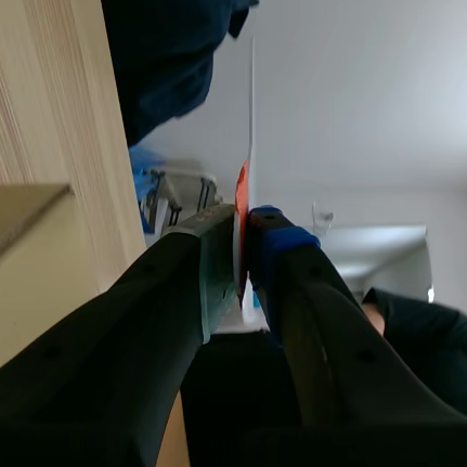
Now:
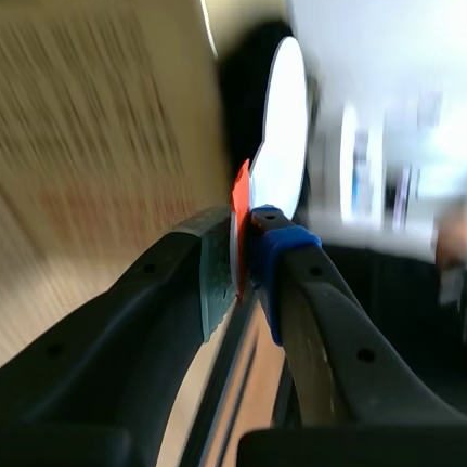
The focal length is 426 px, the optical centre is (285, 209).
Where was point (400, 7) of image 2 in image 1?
[288, 139]
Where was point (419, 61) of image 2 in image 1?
[310, 181]
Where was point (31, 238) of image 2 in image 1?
out of view
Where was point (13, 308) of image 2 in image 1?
out of view
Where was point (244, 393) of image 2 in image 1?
out of view
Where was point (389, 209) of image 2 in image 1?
hidden
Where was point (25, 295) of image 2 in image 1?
out of view
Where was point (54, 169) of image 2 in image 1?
out of view
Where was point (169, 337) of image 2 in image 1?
on the gripper
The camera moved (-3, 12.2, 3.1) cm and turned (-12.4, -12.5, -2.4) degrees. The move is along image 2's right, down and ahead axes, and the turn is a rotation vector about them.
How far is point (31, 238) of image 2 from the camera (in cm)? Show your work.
In image 1: out of view, so can't triangulate
Depth ≈ 18.9 cm
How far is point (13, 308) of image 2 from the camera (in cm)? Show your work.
In image 1: out of view, so can't triangulate
Depth ≈ 18.3 cm
